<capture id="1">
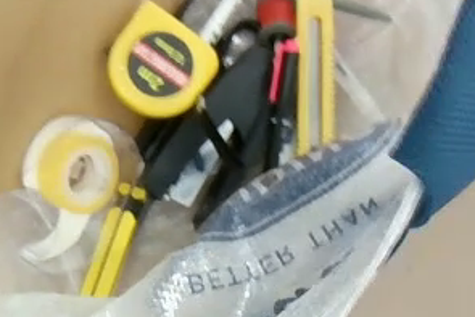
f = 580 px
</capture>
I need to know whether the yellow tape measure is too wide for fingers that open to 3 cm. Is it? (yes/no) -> yes
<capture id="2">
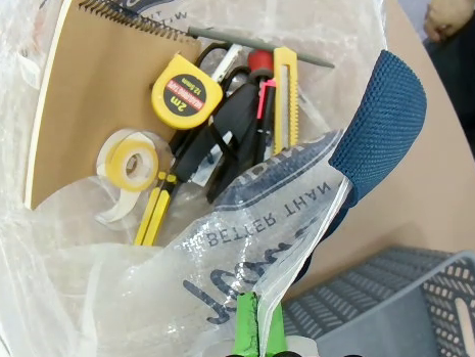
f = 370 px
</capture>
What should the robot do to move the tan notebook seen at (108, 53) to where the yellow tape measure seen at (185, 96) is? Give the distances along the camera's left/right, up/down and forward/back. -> 4.7 cm right, then 0.6 cm down, then 8.4 cm forward
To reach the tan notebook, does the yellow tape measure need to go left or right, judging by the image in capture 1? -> left
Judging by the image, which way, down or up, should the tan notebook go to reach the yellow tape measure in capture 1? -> down
